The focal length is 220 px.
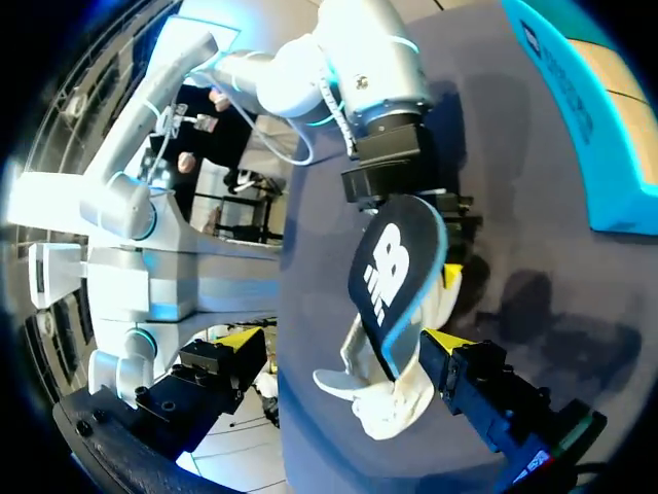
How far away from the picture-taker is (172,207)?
0.510 metres

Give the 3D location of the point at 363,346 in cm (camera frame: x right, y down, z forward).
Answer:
(2.5, 11.6, 25.2)

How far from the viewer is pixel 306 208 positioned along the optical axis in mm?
508

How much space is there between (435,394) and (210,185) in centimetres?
299.4

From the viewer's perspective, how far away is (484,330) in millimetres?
212

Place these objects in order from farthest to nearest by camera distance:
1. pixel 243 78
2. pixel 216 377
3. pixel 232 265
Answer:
pixel 232 265 > pixel 243 78 > pixel 216 377

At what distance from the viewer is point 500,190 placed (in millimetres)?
211

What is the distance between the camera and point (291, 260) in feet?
1.756

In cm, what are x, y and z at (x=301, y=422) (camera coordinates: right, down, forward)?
(-11.6, 47.1, 45.9)

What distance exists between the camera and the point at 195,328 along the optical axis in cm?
63.3

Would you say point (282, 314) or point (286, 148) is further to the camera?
point (286, 148)

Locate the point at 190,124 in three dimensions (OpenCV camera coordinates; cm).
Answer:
(-80.4, -67.9, 77.4)

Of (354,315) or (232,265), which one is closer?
(354,315)

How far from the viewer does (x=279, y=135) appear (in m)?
1.071

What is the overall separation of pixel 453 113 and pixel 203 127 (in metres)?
1.175

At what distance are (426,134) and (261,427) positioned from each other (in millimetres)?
2780

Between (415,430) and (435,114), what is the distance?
1.688ft

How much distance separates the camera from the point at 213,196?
2.317 metres

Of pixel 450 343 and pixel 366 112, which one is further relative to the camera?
pixel 366 112

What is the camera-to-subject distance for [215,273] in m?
0.696

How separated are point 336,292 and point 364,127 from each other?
295mm

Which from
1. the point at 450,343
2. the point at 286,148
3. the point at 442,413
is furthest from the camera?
the point at 286,148

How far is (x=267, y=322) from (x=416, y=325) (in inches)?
55.00
